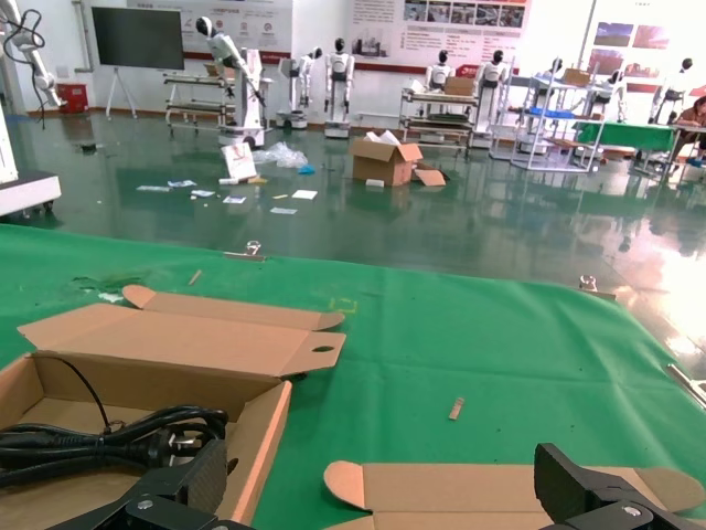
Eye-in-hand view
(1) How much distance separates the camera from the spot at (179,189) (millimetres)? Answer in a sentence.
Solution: In camera coordinates, the spot at (179,189) has a depth of 3731 mm.
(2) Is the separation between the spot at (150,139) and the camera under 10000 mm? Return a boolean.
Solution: True
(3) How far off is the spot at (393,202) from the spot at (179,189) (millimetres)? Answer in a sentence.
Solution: As the crow flies, the spot at (179,189) to the spot at (393,202) is 1862 mm.
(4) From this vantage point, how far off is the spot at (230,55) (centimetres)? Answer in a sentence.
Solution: From the lens, the spot at (230,55) is about 468.2 cm away.
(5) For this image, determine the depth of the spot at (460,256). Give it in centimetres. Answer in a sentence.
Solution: The spot at (460,256) lies at roughly 285.6 cm from the camera.
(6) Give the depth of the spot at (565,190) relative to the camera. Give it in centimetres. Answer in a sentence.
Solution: The spot at (565,190) appears at a camera distance of 440.3 cm.
